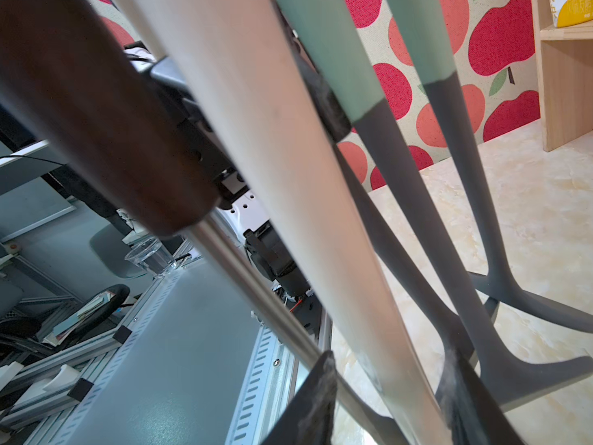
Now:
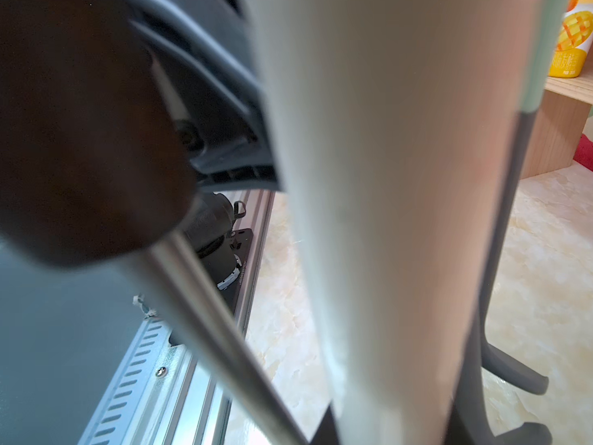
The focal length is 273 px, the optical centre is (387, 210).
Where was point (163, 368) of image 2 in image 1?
[278, 360]
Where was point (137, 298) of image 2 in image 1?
[253, 312]
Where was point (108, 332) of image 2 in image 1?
[238, 339]
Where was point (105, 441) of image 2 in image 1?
[248, 413]
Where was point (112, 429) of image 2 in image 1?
[251, 405]
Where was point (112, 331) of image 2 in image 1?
[240, 339]
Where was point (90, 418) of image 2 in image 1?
[237, 398]
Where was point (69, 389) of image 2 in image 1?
[222, 381]
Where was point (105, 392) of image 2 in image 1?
[243, 380]
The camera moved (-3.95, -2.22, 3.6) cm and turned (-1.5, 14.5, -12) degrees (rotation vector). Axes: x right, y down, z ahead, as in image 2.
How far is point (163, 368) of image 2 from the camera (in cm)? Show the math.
Match in image 1: (278, 360)
Lens distortion: small, but non-square pixels can throw off triangulation
Depth ≈ 32.0 cm
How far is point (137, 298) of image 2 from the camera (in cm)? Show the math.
Match in image 1: (253, 312)
Lens distortion: small, but non-square pixels can throw off triangulation
Depth ≈ 39.6 cm
